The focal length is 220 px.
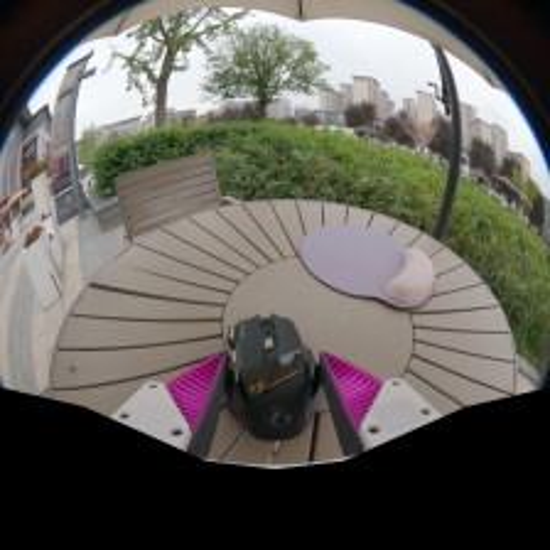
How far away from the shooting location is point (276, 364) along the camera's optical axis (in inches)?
5.88

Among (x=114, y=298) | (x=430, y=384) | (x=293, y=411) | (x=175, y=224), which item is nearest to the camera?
(x=293, y=411)

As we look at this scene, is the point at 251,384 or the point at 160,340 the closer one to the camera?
the point at 251,384

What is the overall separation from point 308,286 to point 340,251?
4.27 inches

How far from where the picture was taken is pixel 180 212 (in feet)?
2.829

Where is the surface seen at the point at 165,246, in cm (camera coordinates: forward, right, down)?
(37.9, -21.4, -5.4)

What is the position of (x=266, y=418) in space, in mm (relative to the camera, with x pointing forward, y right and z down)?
(133, -7, 107)

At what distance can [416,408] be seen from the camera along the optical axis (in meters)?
0.066

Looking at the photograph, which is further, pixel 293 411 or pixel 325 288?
pixel 325 288

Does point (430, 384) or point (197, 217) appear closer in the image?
point (430, 384)

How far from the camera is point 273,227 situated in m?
0.445

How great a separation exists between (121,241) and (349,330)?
33.66 inches

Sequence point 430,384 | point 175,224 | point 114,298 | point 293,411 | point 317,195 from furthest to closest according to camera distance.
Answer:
point 317,195 → point 175,224 → point 114,298 → point 430,384 → point 293,411

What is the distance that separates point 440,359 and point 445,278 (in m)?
0.200

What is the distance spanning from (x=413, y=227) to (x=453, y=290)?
4.002 ft

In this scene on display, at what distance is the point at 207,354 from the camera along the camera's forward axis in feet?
0.687

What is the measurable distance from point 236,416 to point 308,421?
5.9 cm

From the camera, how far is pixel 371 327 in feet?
0.785

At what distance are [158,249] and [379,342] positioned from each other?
1.313ft

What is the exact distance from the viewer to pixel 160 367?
0.621ft

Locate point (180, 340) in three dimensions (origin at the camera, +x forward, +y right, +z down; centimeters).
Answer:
(22.1, -10.9, 7.5)

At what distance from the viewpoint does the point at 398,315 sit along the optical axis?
0.253m

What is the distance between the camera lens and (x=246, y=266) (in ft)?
1.099
